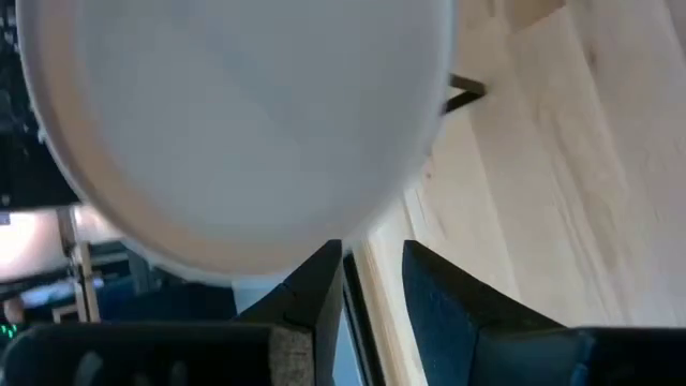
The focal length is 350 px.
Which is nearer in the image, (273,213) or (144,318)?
(273,213)

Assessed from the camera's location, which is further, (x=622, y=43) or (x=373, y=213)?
(x=622, y=43)

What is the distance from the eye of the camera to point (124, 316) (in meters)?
2.21

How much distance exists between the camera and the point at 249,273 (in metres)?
0.17

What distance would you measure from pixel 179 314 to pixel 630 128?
106.61 inches

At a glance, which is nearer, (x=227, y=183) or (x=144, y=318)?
(x=227, y=183)

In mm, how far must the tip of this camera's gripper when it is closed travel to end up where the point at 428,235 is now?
249

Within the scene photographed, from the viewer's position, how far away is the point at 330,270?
81mm

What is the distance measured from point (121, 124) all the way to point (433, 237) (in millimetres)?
273

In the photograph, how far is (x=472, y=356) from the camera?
6.2 cm

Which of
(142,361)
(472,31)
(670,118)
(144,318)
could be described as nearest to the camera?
(142,361)

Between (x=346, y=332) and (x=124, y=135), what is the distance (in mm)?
346

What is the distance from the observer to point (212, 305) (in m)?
2.56

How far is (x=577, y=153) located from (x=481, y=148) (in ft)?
0.23

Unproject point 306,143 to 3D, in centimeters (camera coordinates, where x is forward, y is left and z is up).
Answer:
(17.1, 1.9, 2.6)

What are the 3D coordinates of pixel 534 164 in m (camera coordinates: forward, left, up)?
(0.270, -0.148, 0.025)

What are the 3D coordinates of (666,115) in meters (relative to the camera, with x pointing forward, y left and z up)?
(0.213, -0.199, 0.050)

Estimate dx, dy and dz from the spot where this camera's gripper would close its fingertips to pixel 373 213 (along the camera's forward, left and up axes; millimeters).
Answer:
(54, -3, 11)

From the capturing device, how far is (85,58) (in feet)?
0.55

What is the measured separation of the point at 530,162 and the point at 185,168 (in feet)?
0.81

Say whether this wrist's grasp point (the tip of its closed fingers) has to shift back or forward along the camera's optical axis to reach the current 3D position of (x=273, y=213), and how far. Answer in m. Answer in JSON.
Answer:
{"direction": "forward", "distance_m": 0.066}

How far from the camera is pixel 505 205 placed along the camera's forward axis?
28.9 centimetres

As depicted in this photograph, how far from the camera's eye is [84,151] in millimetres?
170

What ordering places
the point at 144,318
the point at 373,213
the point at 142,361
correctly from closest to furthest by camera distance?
the point at 142,361, the point at 373,213, the point at 144,318

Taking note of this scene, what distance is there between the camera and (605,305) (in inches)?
9.70

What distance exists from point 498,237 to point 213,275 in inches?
9.22

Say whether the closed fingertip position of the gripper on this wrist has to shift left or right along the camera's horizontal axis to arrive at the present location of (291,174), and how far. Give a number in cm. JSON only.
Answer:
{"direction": "left", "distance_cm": 3.7}
